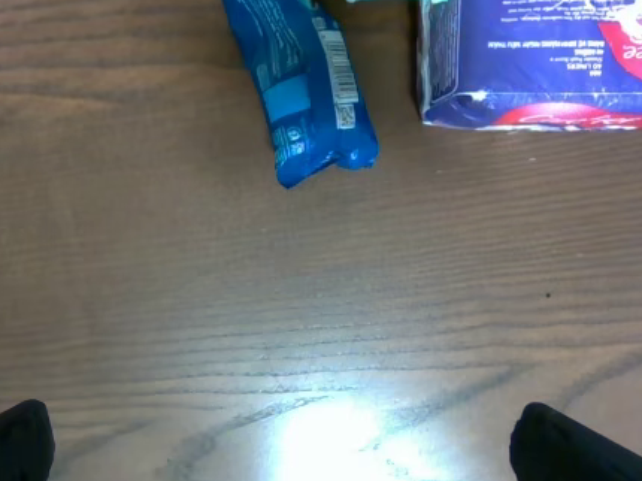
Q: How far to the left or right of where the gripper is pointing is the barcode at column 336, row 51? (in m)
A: Right: 0.028 meters
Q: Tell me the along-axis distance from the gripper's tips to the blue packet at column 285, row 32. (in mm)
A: 187 millimeters
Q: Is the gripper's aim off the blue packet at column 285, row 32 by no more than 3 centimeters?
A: No
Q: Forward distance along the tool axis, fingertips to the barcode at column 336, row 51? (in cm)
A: 18.2 centimeters
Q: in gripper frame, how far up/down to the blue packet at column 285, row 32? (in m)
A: Up: 0.068 meters
